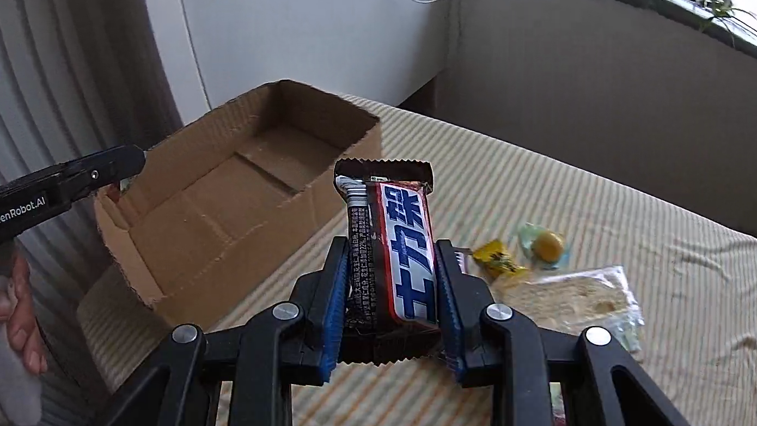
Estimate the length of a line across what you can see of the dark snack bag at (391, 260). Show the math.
Actual size ≈ 2.7 cm
Edges: (350, 262), (434, 259)
Apparent size = √((434 - 350)² + (262 - 259)²) = 84 px
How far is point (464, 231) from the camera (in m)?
0.284
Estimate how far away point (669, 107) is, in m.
0.528
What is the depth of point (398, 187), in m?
0.127
